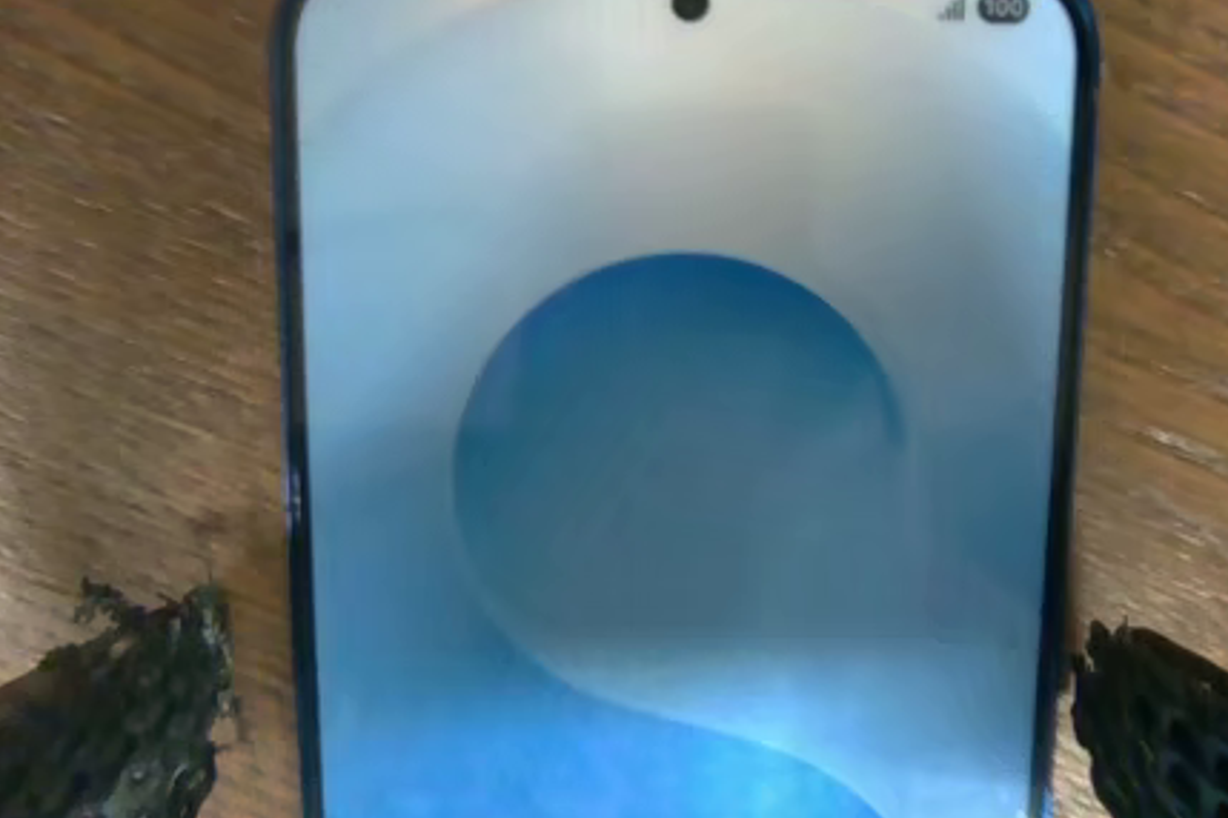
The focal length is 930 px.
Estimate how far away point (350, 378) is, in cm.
8.6
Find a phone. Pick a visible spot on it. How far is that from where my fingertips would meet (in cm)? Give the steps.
Where the fingertips would meet: at (662, 670), depth ~ 9.5 cm
Phone: at (685, 170), depth ~ 8.3 cm
Ahead = object depth - fingertip depth = 8.3 - 9.5 = -1.2 cm
Right of the fingertips ~ 0.2 cm
Down from the fingertips ~ -4.9 cm
Straight-line distance = sqrt(ahead**2 + right**2 + down**2) = sqrt((-1.2)**2 + 0.2**2 + (-4.9)**2) = 5.0 cm
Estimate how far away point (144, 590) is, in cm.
9.7
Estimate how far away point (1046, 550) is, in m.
0.09
